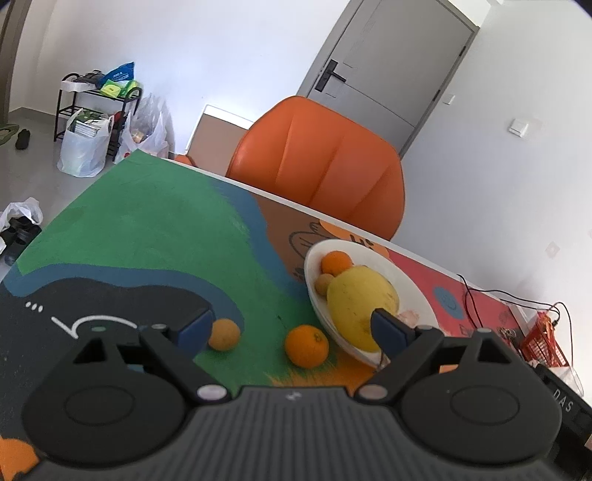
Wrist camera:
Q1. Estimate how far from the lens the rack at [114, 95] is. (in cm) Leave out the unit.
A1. 124.8

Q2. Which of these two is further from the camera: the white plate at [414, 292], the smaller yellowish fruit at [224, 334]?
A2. white plate

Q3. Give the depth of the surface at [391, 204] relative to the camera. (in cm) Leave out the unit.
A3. 70.3

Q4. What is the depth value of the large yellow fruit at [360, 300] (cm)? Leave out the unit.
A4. 22.0

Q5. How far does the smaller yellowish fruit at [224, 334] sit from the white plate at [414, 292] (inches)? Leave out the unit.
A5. 11.1

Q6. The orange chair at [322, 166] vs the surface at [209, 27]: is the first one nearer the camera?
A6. yep

